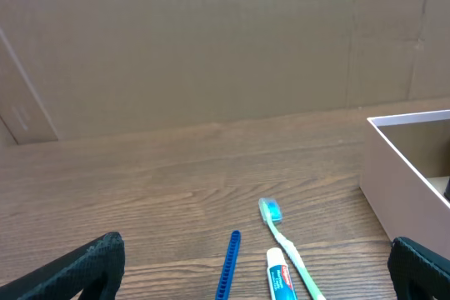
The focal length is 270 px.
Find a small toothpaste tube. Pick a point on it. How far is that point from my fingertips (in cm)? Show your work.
Where the fingertips would meet: at (256, 246), depth ≈ 9.5 cm
Small toothpaste tube: at (281, 286), depth ≈ 23.7 cm
Forward = object depth − fingertip depth = 23.7 − 9.5 = 14.2 cm
Right of the fingertips ≈ 2.0 cm
Down from the fingertips ≈ 8.5 cm
Distance = √(forward² + right² + down²) = √(14.2² + 2.0² + 8.5²) = 16.7 cm
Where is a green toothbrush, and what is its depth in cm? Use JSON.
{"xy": [270, 208], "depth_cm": 33.5}
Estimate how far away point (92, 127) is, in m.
0.593
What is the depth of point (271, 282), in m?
0.243
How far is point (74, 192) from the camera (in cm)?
42.8
